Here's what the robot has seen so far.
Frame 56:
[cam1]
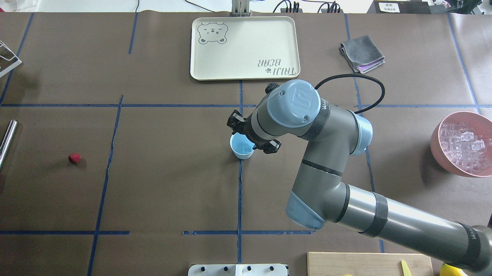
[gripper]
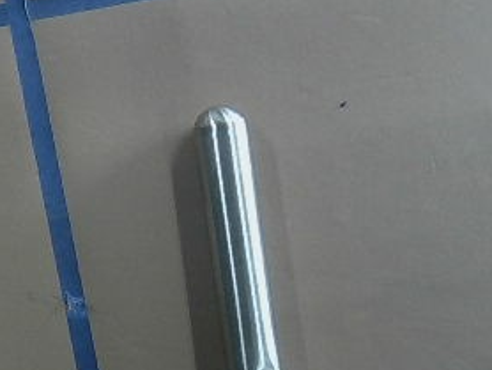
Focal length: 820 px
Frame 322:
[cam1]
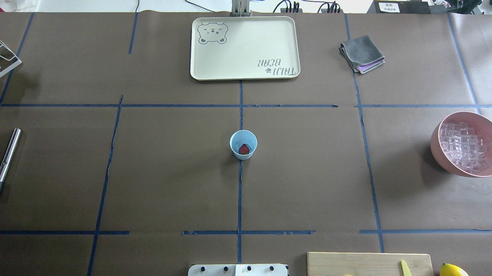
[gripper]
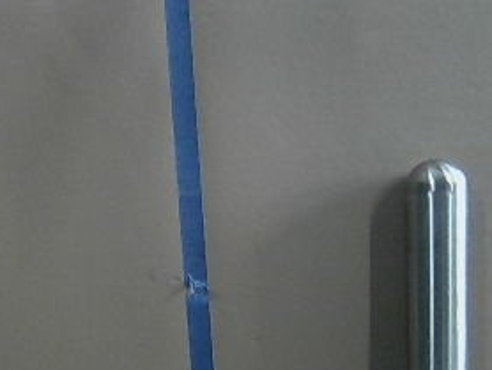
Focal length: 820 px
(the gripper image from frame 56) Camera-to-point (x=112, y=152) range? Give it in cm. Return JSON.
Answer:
{"answer_cm": 36.8}
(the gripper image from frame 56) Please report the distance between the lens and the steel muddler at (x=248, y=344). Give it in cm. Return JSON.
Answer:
{"answer_cm": 35.9}
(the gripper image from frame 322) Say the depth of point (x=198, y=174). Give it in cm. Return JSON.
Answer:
{"answer_cm": 34.4}
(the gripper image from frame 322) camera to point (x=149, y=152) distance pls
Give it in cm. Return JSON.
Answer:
{"answer_cm": 34.1}
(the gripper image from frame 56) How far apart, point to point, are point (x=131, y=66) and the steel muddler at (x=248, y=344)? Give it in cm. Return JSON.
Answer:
{"answer_cm": 13.4}
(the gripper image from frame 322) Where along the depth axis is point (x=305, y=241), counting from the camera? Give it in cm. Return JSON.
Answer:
{"answer_cm": 35.0}
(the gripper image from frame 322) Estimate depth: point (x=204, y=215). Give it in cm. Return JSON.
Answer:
{"answer_cm": 34.5}
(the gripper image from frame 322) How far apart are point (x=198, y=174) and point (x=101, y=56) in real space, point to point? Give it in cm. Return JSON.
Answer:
{"answer_cm": 6.3}
